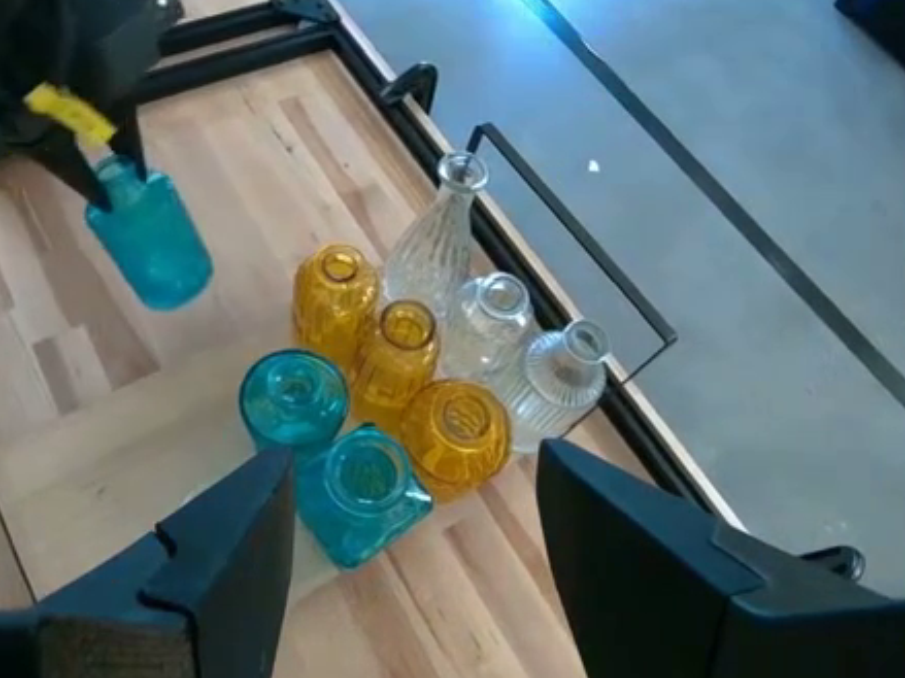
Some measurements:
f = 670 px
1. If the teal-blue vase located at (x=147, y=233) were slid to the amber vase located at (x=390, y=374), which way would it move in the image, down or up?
down
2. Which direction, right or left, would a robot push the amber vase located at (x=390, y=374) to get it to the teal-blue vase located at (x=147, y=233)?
left
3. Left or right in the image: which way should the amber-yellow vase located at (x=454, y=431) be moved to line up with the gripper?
left
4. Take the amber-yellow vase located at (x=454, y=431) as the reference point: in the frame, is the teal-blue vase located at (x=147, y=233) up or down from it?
up
